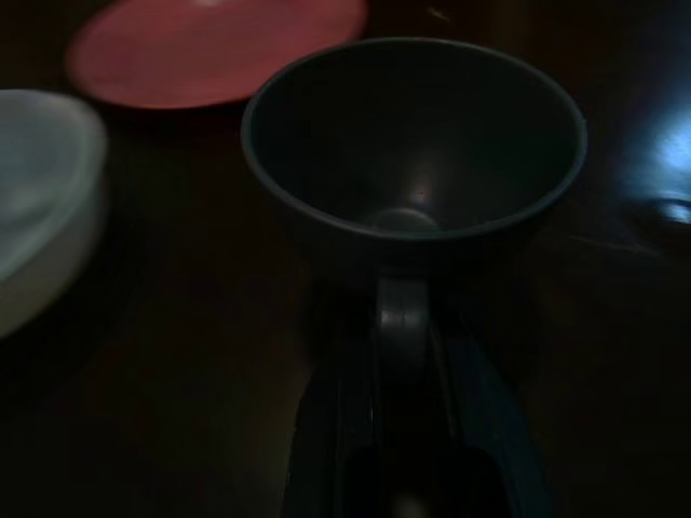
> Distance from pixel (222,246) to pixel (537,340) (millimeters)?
roughly 138 mm
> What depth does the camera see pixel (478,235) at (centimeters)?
roughly 9 cm
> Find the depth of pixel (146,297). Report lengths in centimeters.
roughly 19 cm
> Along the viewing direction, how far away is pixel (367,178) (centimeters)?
roughly 17 cm
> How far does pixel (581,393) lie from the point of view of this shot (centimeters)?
roughly 15 cm
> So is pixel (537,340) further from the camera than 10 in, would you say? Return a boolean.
false
